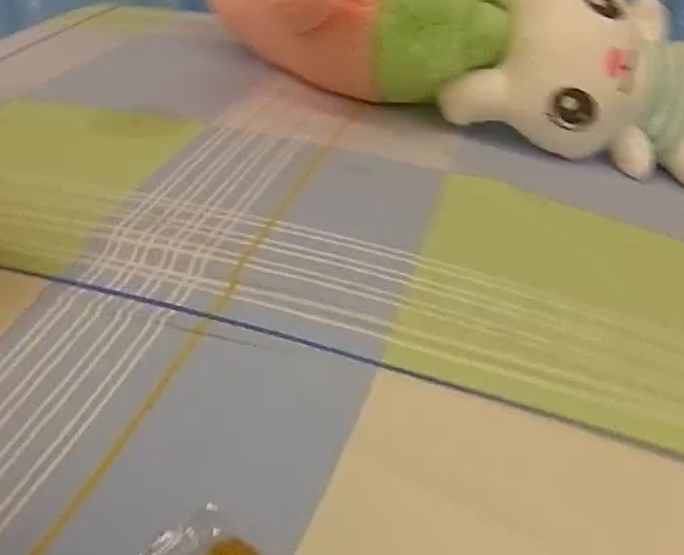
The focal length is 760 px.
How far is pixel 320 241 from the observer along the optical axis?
363mm

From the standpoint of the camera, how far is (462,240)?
0.376 metres

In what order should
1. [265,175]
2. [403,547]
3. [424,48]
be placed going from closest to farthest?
[403,547], [265,175], [424,48]

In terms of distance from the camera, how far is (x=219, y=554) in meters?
0.202

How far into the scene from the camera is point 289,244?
14.11 inches

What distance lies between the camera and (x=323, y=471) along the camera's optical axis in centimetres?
24.7

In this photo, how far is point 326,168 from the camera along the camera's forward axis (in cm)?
42.8

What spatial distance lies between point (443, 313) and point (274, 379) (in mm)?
83

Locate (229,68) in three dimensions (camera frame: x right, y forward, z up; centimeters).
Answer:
(-7.9, 56.0, 15.9)

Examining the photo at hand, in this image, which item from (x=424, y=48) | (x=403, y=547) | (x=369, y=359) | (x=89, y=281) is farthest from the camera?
(x=424, y=48)

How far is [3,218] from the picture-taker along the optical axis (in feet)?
1.192

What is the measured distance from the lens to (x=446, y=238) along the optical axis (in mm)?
375

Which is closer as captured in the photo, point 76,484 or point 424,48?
point 76,484

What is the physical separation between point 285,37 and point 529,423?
32.1 centimetres

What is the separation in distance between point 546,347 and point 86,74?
39.7cm

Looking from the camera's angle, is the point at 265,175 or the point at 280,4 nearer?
the point at 265,175

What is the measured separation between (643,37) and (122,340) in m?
0.368

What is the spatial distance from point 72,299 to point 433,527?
0.584ft

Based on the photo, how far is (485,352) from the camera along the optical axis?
0.305 metres

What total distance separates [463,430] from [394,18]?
0.272 meters

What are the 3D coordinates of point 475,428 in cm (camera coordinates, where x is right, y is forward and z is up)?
(4.8, 27.0, -5.3)

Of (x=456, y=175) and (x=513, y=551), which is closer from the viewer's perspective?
(x=513, y=551)

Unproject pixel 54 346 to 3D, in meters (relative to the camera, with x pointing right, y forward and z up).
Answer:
(-0.112, 0.287, -0.025)
